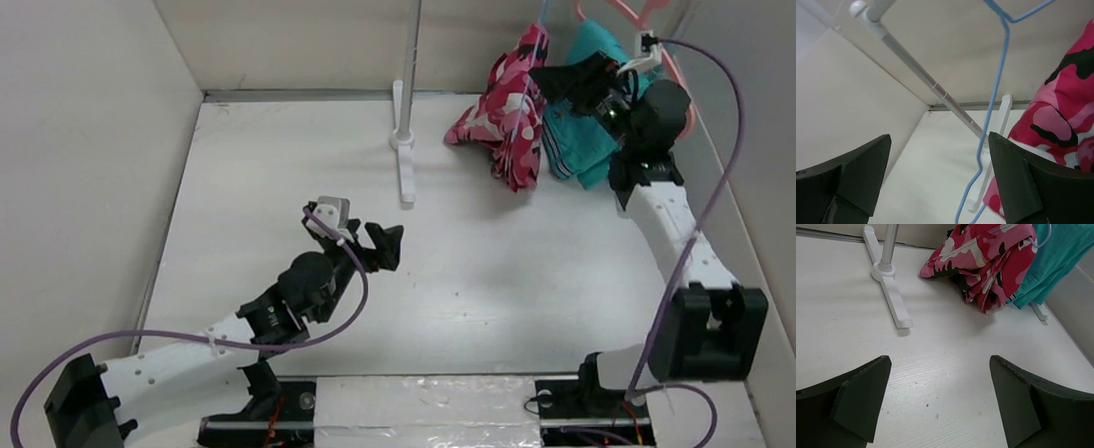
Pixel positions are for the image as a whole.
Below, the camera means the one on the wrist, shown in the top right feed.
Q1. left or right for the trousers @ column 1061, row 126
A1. right

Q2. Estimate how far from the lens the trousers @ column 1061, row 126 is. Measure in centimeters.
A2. 21.6 centimetres

